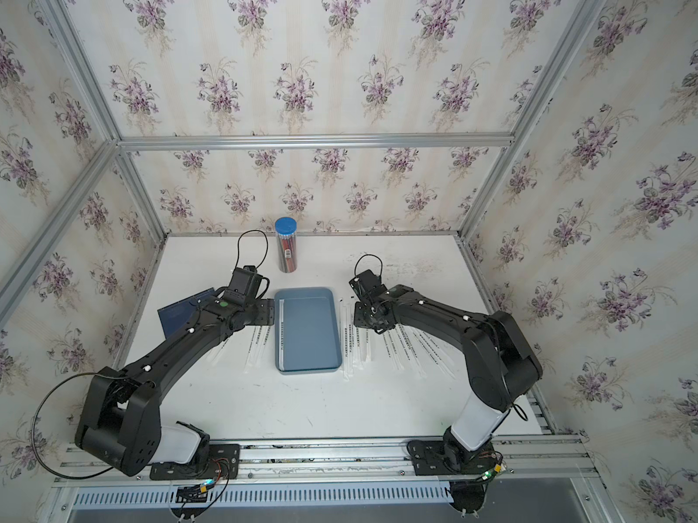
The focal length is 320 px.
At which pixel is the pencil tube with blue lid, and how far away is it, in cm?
(286, 227), 98.3 cm
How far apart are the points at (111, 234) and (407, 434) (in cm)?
100.5
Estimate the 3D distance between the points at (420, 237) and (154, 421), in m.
1.098
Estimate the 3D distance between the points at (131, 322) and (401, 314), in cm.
86.6
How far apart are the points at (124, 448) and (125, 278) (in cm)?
70.8
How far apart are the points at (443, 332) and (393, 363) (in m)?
0.382
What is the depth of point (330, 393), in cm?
85.8
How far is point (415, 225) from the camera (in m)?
1.263
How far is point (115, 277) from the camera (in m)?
0.988
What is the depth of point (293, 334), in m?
0.957
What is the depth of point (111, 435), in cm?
42.7
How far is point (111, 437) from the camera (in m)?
0.425
